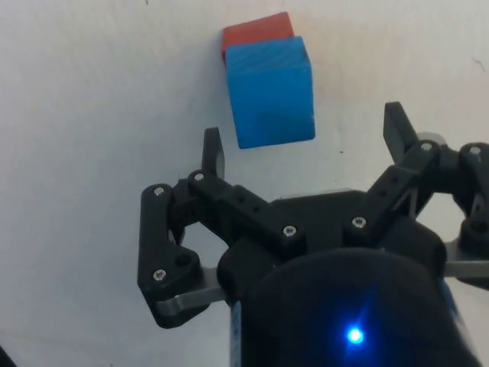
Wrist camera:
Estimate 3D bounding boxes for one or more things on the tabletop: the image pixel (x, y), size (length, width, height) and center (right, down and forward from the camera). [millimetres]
1. blue wooden block: [270, 82], [51, 48, 98], [16, -74, 314] mm

